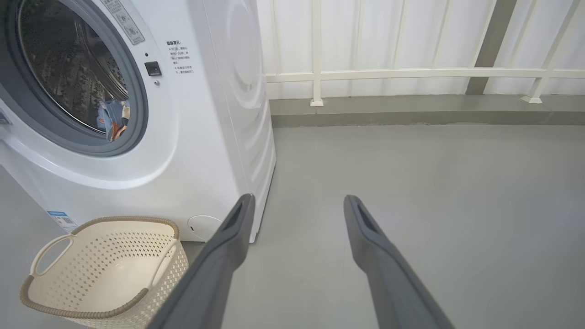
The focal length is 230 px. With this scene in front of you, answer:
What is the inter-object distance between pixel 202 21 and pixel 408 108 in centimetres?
104.9

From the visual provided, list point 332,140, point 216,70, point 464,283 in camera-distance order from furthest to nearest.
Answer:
point 332,140, point 464,283, point 216,70

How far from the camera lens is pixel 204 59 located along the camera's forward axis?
33.3cm

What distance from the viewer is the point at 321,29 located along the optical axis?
40.35 inches

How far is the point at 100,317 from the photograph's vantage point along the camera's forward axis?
0.323 m

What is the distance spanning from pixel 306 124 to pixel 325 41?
399 millimetres

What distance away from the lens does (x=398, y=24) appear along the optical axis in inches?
39.13

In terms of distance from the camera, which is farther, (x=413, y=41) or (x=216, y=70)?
(x=413, y=41)

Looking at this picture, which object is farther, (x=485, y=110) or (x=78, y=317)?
(x=485, y=110)

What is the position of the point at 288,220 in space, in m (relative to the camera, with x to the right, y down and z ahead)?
(-0.013, 0.165, 0.645)

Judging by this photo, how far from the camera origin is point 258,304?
46.2 cm

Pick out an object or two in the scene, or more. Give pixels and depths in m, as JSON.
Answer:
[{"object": "white railing", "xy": [411, 73], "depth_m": 1.074}]

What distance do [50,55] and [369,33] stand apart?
1127 mm

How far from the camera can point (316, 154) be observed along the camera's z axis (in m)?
0.923

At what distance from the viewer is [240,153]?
0.483 meters

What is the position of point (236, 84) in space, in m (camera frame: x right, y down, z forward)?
(-0.116, -0.162, 0.455)

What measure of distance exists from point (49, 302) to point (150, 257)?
0.200 m

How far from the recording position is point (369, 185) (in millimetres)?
747
